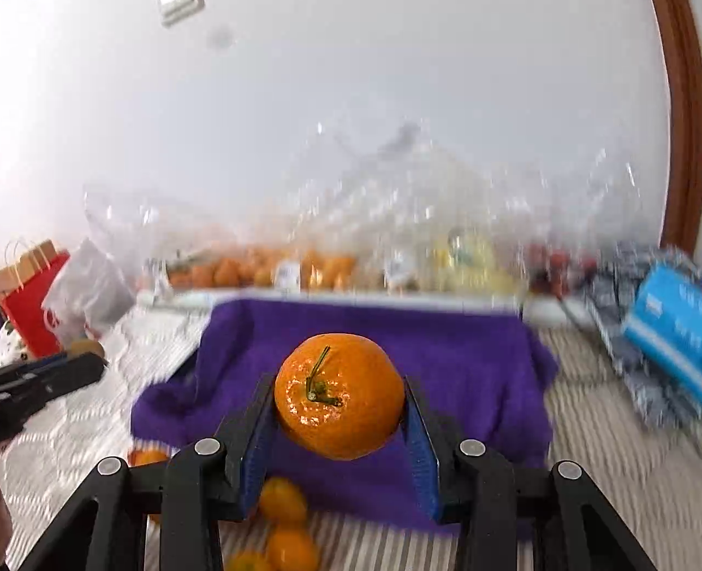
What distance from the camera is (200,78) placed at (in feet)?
1.433

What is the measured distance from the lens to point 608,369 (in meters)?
0.263

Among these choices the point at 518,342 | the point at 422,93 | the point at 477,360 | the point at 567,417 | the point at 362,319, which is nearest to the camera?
the point at 567,417

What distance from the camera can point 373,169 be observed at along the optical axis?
1.477ft

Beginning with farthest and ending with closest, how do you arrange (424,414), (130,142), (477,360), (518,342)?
(130,142), (477,360), (518,342), (424,414)

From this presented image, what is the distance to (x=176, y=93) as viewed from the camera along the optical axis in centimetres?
45.3

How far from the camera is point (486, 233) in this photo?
0.384 metres

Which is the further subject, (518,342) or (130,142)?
(130,142)

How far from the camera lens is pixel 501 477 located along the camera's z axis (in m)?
0.062

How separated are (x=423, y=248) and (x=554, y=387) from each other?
22.1 centimetres

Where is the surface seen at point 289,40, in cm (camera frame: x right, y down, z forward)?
(-8.7, -35.9, 39.1)

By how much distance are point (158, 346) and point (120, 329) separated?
0.129m

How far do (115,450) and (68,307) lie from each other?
1.520 feet

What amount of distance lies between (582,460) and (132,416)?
1.354ft

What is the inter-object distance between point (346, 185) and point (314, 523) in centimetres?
40.6

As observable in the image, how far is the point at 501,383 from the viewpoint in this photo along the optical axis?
27.2 centimetres

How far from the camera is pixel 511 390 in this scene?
0.815 ft

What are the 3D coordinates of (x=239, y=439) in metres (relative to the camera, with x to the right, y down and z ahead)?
(-0.029, 0.040, 0.077)

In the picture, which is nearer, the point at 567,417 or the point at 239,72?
the point at 567,417

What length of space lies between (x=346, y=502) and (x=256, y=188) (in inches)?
18.68

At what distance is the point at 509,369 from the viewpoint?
273 mm

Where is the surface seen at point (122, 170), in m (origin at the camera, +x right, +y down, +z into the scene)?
(-0.468, -0.243, 0.548)

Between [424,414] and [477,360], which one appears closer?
[424,414]
